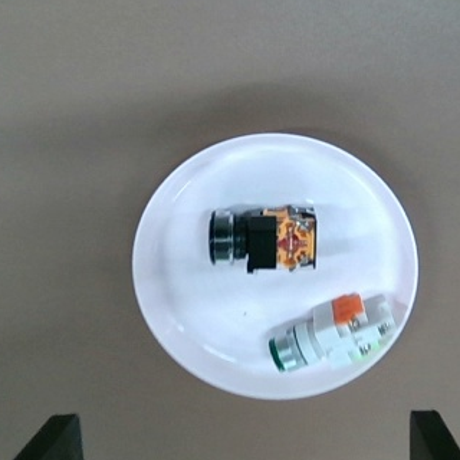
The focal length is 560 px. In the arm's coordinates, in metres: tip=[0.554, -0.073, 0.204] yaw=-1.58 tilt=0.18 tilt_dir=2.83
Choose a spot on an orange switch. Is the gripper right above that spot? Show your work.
Orange switch: at (263, 239)
Going straight down, the gripper lands at: (277, 231)
Gap right in the image: about -0.008 m
Gap up in the image: about -0.005 m
Image right, in the arm's axes = (cos(yaw), sin(yaw)) = (cos(-1.58), sin(-1.58)) = (-0.009, -1.000)
Image up, in the arm's axes = (-sin(yaw), cos(yaw)) = (1.000, -0.009)
Move = gap right * image right + gap up * image up = -0.008 * (-0.009, -1.000) + (-0.005) * (1.000, -0.009) = (-0.005, 0.008) m
Target = tip + move = (0.554, -0.073) + (-0.005, 0.008) = (0.549, -0.065) m
Length of the move = sqrt((-0.005)^2 + 0.008^2) = 0.009 m
Lined up (within 0.02 m)? 0.009 < 0.02, so yes
